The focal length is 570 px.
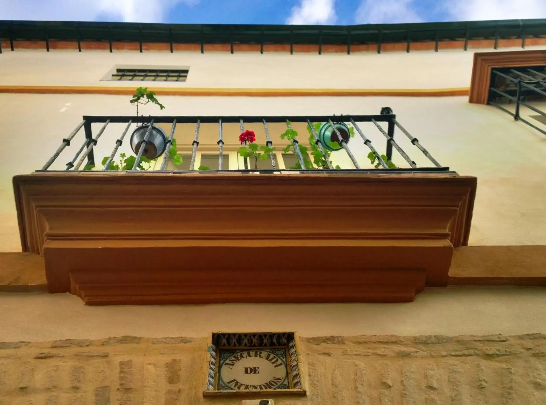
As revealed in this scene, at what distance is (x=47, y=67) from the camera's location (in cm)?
822

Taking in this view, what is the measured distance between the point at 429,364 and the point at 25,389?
1.83 metres

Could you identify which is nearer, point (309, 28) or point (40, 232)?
point (40, 232)

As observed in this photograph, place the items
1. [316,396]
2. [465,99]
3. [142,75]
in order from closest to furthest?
[316,396], [465,99], [142,75]

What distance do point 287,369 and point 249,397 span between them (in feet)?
0.87

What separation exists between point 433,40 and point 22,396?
30.5 feet

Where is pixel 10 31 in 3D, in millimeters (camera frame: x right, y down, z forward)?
(-4320, -2814, 9490)

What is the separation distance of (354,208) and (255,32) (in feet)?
24.5

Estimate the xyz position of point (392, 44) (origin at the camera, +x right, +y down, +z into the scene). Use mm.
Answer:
(2080, -2742, 9987)

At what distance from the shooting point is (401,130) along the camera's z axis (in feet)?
14.6

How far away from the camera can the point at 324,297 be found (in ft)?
10.4

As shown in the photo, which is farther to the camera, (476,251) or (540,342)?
(476,251)

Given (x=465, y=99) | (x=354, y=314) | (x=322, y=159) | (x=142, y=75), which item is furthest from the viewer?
(x=142, y=75)

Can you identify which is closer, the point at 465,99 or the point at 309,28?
the point at 465,99

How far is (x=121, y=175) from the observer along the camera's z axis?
3.07 m

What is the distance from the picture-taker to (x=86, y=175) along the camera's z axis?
309cm

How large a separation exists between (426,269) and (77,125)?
13.1 ft

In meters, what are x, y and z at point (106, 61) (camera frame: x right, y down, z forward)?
(-2.55, -2.15, 8.80)

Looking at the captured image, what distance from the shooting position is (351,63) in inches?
353

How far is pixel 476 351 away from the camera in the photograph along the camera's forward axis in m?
2.77

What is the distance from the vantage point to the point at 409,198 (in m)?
3.23

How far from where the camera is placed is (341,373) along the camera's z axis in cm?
262

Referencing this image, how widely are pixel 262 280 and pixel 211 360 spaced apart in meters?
0.62
